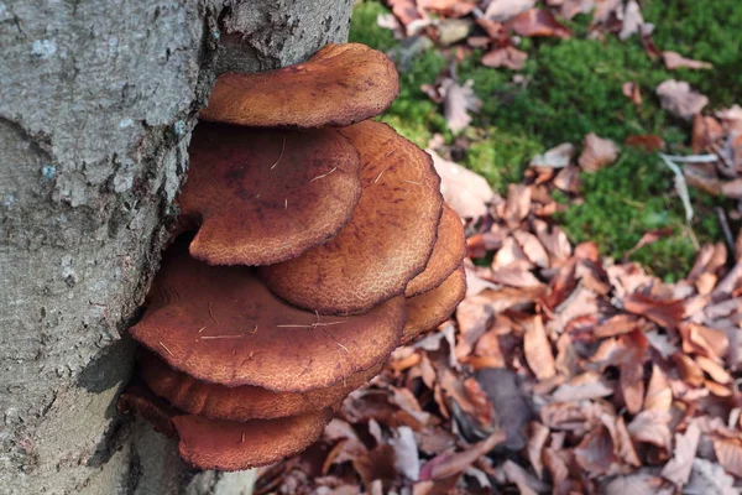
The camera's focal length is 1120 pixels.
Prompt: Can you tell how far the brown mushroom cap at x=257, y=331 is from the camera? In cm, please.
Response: 66.9 cm.

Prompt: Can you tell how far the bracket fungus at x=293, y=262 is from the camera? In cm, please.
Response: 68.4 cm.

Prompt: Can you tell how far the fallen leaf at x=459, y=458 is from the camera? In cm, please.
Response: 103.7 cm.

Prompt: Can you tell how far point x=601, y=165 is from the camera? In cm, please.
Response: 131.5 cm.

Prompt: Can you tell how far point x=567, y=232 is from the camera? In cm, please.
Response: 126.0 cm.

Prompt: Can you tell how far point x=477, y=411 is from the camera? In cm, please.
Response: 107.8 cm.

